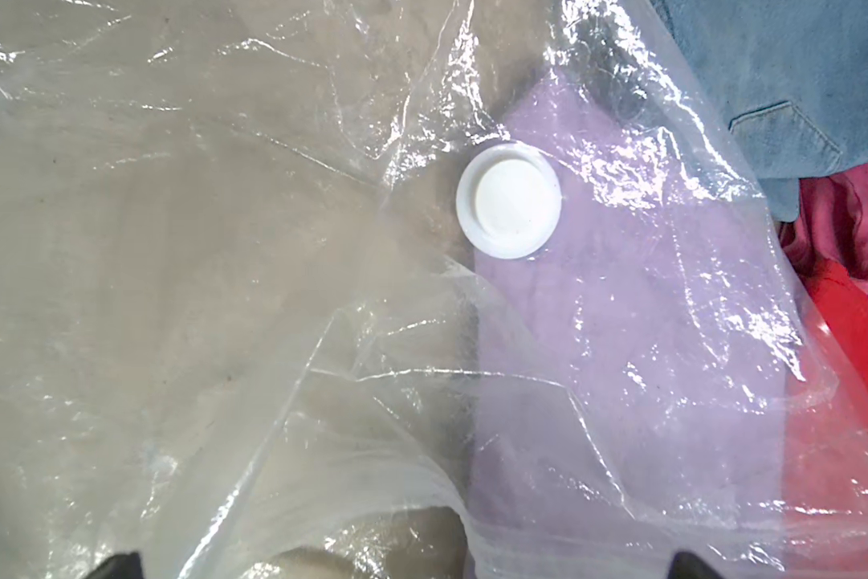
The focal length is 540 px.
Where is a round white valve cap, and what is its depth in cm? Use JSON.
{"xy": [507, 192], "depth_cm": 28.5}
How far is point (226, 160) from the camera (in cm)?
23.4
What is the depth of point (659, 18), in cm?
32.1
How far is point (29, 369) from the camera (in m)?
0.195
